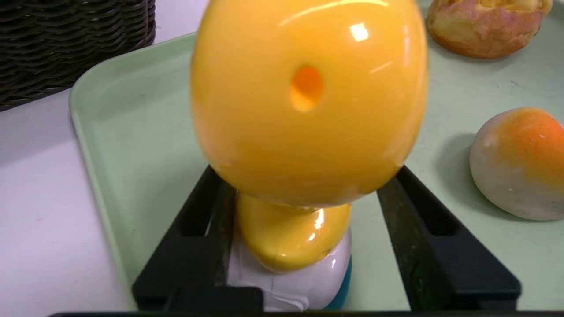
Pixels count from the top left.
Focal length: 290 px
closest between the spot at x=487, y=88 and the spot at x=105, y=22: The spot at x=105, y=22.
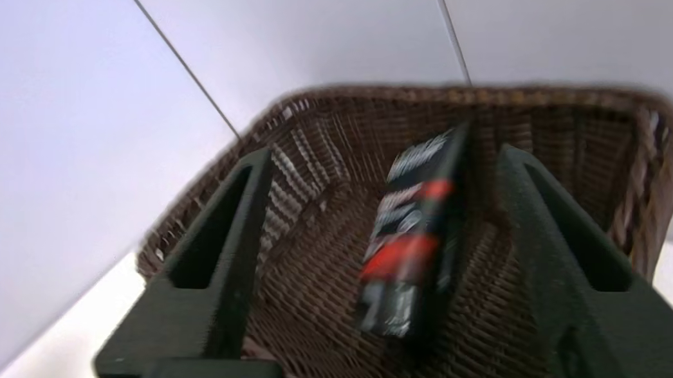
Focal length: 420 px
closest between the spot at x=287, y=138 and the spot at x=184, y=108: The spot at x=287, y=138.
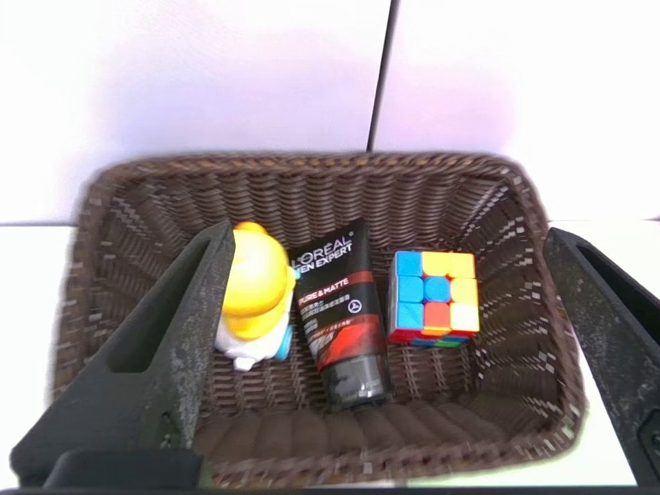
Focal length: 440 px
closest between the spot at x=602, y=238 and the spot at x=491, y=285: The spot at x=491, y=285.
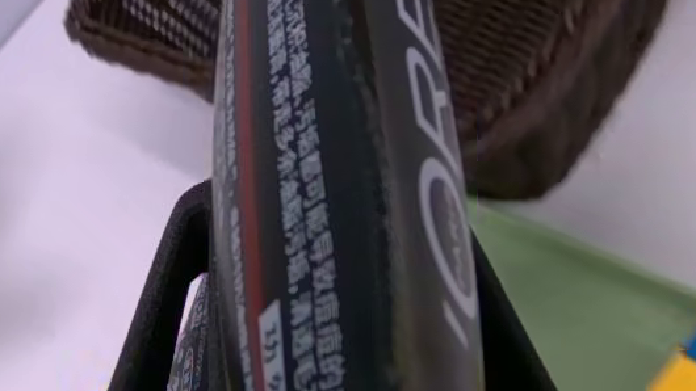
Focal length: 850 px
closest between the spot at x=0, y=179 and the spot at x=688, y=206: The spot at x=688, y=206.
